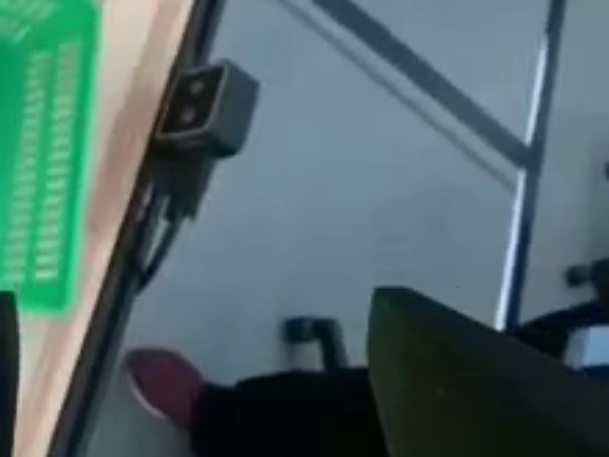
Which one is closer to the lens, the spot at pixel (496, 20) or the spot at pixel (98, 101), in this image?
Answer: the spot at pixel (98, 101)
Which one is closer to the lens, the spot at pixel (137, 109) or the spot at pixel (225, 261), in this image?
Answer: the spot at pixel (137, 109)
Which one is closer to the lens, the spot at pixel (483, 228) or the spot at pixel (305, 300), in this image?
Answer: the spot at pixel (305, 300)
